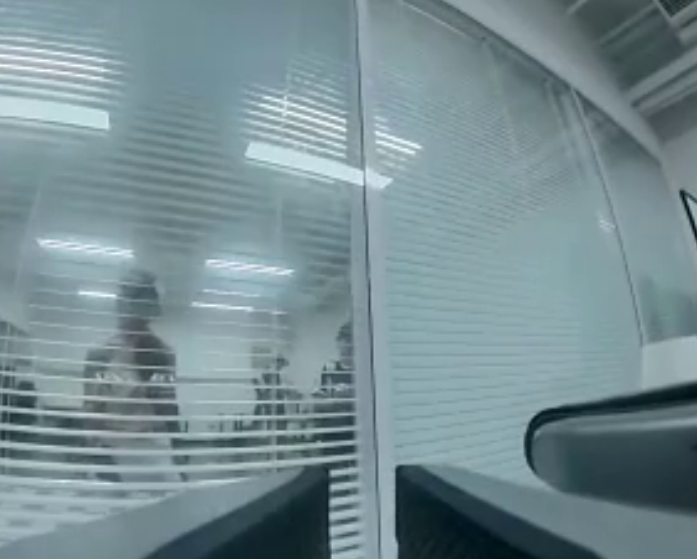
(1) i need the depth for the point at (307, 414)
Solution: Somewhere near 553 millimetres.
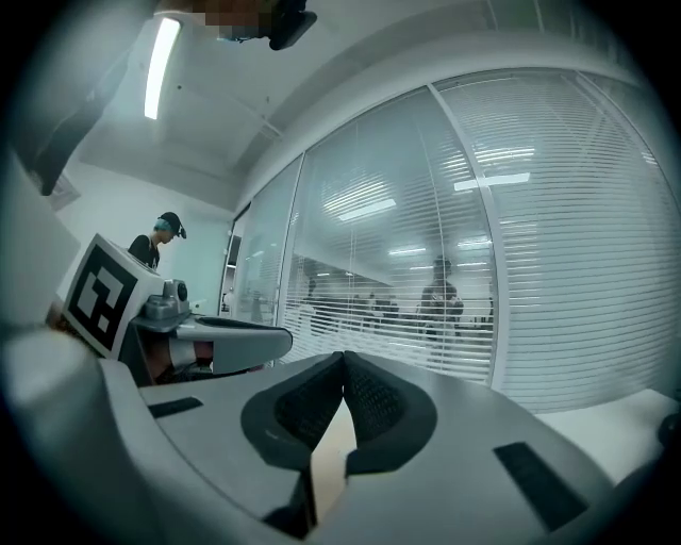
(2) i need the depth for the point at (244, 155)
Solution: Somewhere near 2237 millimetres.
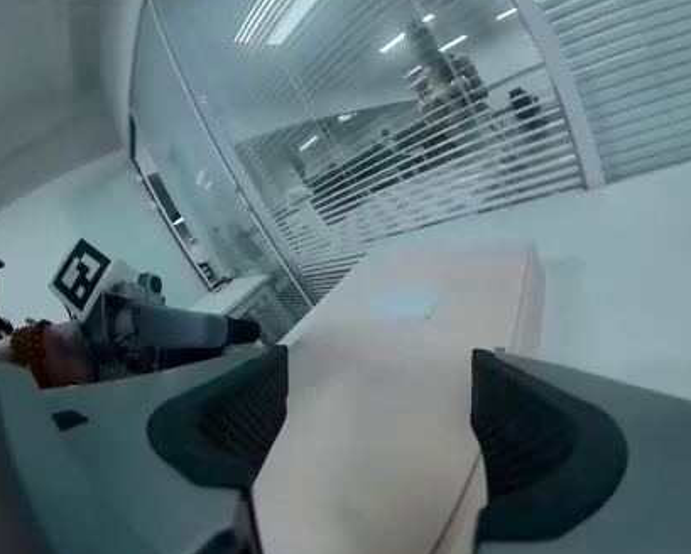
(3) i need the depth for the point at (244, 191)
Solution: Somewhere near 1017 millimetres.
